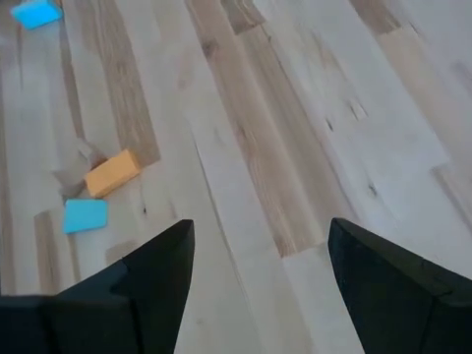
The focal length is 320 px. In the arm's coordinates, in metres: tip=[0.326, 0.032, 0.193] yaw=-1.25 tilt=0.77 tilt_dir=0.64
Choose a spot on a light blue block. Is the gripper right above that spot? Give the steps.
Light blue block: at (86, 210)
Spot straight below the gripper: (309, 274)
Gap right in the image ≈ -0.232 m
Gap up in the image ≈ 0.071 m
Image right, in the arm's axes = (cos(yaw), sin(yaw)) = (cos(-1.25), sin(-1.25)) = (0.315, -0.949)
Image up, in the arm's axes = (-sin(yaw), cos(yaw)) = (0.949, 0.315)
Move = gap right × image right + gap up × image up = -0.232 × (0.315, -0.949) + 0.071 × (0.949, 0.315) = (-0.006, 0.243) m
New position = tip + move = (0.326, 0.032) + (-0.006, 0.243) = (0.320, 0.275) m
Length of the move = √((-0.006)² + 0.243²) = 0.243 m
Lined up (within 0.02 m)? 0.243 ≥ 0.02, so no
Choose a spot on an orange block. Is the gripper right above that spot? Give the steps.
Orange block: at (118, 170)
Spot straight below the gripper: (309, 274)
Gap right in the image ≈ -0.196 m
Gap up in the image ≈ 0.114 m
Image right, in the arm's axes = (cos(yaw), sin(yaw)) = (cos(-1.25), sin(-1.25)) = (0.315, -0.949)
Image up, in the arm's axes = (-sin(yaw), cos(yaw)) = (0.949, 0.315)
Move = gap right × image right + gap up × image up = -0.196 × (0.315, -0.949) + 0.114 × (0.949, 0.315) = (0.046, 0.222) m
New position = tip + move = (0.326, 0.032) + (0.046, 0.222) = (0.372, 0.254) m
Length of the move = √(0.046² + 0.222²) = 0.227 m
Lined up (within 0.02 m)? 0.227 ≥ 0.02, so no
